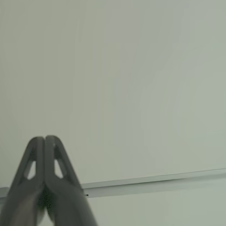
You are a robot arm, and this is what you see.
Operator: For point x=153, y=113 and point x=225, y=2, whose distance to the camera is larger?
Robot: Point x=153, y=113.
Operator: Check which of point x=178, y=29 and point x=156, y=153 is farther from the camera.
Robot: Point x=156, y=153.
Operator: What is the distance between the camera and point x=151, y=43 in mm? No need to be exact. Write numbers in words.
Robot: Six hundred seventy-five millimetres.
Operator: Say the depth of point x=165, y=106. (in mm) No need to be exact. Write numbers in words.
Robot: Seven hundred seventy-three millimetres.
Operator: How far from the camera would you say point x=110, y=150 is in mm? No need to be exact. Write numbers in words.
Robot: Eight hundred twenty-four millimetres.
